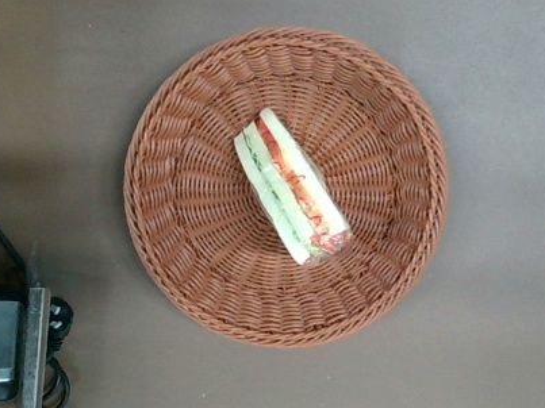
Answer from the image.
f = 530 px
Straight-line distance, the spot at pixel (306, 24) to the basket at (184, 223): 22.5 centimetres.
The z-distance from the camera to the spot at pixel (87, 405) is 57.8 centimetres.
The depth at the basket at (184, 223) is 52.9 centimetres.
The distance of the spot at pixel (419, 292) from the spot at pixel (387, 287) is about 7.1 centimetres.
The spot at pixel (165, 100) sits 46.3 centimetres from the camera.
